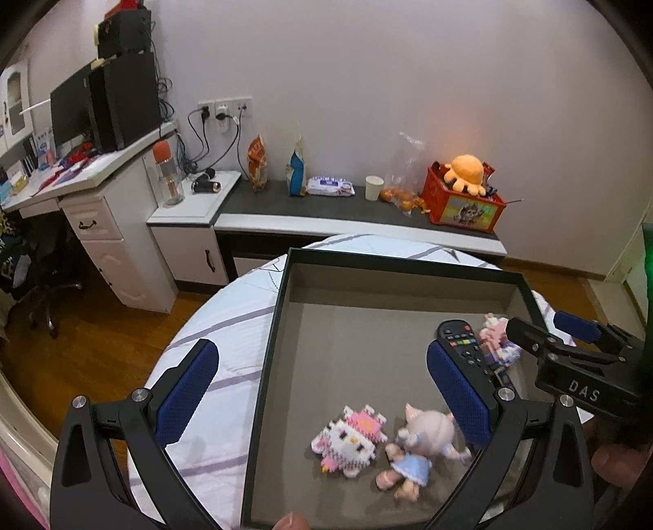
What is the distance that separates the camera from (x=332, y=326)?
242 mm

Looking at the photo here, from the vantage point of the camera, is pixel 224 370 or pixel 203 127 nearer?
pixel 224 370

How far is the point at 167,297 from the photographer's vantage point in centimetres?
101.3

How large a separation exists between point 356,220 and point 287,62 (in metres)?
0.68

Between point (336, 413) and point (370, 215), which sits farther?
point (370, 215)

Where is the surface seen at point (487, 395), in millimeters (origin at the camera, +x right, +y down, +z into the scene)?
(55, 42, 62)

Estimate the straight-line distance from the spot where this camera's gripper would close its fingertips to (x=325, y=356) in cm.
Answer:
10.0

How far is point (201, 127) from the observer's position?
89.3cm

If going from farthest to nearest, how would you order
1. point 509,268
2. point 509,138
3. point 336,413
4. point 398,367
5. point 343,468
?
1. point 509,268
2. point 509,138
3. point 398,367
4. point 336,413
5. point 343,468

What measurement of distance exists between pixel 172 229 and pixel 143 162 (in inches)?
11.65

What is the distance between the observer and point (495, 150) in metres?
0.86

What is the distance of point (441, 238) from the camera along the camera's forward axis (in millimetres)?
867

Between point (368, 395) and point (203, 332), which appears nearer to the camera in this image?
point (368, 395)

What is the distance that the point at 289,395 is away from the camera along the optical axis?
0.19 meters

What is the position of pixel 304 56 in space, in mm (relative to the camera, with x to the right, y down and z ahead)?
(-58, -789, 687)

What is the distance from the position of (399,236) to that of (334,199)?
0.31m

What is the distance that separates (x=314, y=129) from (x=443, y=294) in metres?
0.90

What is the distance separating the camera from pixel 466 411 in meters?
0.07

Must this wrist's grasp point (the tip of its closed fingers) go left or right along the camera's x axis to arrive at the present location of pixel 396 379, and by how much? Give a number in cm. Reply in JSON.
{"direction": "right", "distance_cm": 6.9}

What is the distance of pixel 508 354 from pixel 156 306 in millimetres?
1239

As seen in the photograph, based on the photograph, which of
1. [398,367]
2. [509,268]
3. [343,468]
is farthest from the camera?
[509,268]

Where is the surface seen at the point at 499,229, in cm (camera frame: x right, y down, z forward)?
(103.6, -22.6, 117.6)

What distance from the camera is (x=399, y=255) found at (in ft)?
1.05

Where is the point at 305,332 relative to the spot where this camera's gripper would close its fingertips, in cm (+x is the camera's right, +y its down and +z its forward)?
(-1.4, 2.7, 10.5)

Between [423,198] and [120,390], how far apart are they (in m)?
1.60

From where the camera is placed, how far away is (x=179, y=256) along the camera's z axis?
937 mm

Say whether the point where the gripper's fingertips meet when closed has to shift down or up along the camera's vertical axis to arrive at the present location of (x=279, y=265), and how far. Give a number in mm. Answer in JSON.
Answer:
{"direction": "up", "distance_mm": 38}
